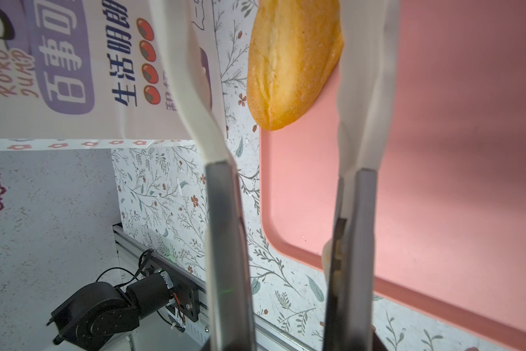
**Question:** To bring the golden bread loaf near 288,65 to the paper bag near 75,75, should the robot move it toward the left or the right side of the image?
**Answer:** left

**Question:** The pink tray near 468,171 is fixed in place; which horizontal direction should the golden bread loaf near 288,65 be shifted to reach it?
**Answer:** right

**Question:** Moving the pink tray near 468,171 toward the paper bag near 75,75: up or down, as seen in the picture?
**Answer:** up

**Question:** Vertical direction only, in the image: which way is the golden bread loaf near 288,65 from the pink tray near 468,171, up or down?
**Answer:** up

